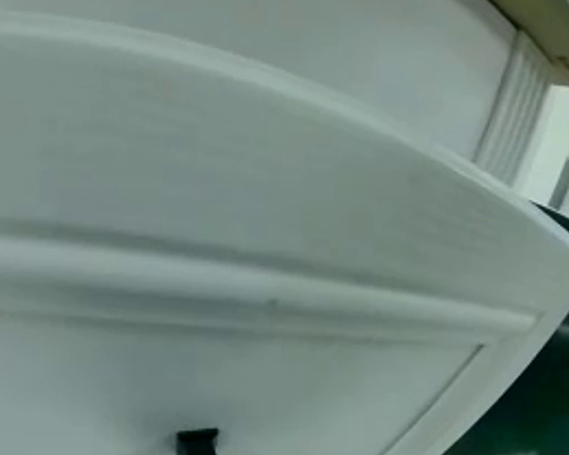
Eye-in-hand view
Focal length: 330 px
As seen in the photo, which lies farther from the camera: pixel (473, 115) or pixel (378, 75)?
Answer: pixel (473, 115)
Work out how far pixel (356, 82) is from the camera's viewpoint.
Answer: roughly 15.6 cm
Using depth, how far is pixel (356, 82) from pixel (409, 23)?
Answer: roughly 4.0 cm
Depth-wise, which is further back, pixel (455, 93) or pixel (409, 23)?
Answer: pixel (455, 93)
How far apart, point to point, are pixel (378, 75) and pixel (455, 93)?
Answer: roughly 4.9 cm
